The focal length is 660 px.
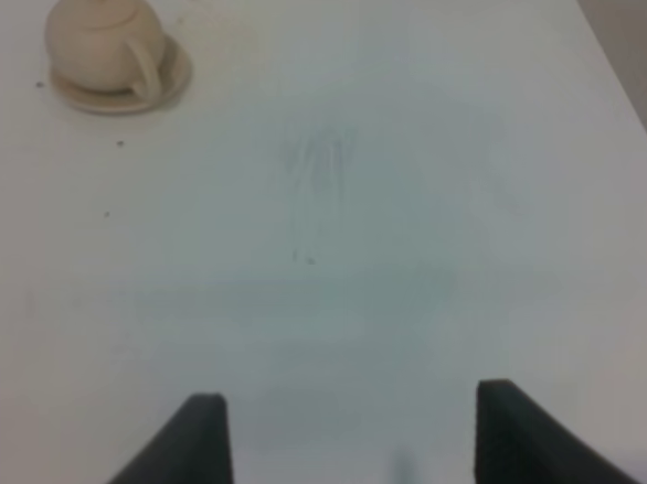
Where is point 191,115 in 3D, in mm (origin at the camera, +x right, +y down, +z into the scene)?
(-104, -100, 525)

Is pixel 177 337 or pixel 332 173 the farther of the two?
pixel 332 173

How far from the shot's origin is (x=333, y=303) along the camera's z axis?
419mm

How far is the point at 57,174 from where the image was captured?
1.573 feet

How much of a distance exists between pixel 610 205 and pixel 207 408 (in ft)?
1.426

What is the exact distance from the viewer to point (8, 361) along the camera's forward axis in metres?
0.389

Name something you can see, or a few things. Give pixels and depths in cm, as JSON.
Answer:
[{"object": "teapot", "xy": [103, 41], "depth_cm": 48.7}]

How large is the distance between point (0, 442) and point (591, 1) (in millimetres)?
617

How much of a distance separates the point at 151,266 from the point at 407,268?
0.168 metres

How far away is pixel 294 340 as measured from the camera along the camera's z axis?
1.318ft

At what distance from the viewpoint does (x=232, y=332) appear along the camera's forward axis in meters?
0.404

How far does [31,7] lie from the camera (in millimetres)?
609

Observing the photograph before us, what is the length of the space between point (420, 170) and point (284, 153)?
0.102 meters

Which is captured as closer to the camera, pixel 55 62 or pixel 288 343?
pixel 288 343

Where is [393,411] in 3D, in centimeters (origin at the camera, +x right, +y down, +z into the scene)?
(4.0, 9.6, 37.5)

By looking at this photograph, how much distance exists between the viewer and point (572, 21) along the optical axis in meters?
0.621

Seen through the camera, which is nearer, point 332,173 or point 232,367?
point 232,367

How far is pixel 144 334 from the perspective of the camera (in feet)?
1.318
